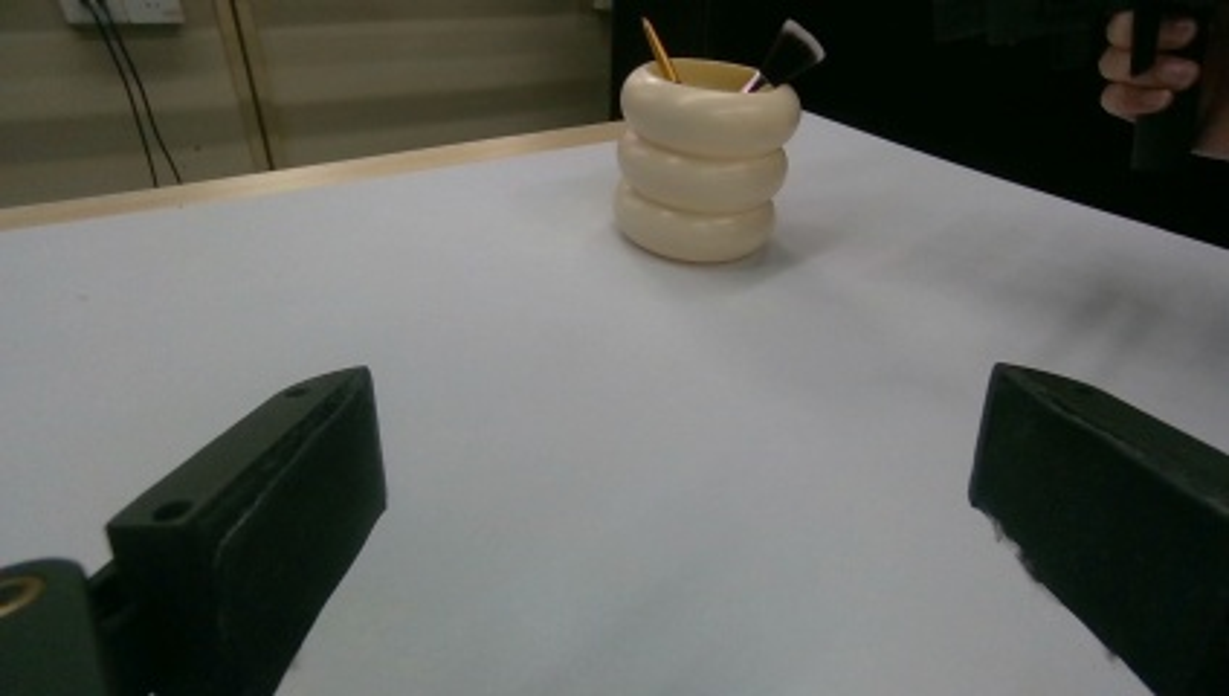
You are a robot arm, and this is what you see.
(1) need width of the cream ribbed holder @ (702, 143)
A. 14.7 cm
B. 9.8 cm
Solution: B
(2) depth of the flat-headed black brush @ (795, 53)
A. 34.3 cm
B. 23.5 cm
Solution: A
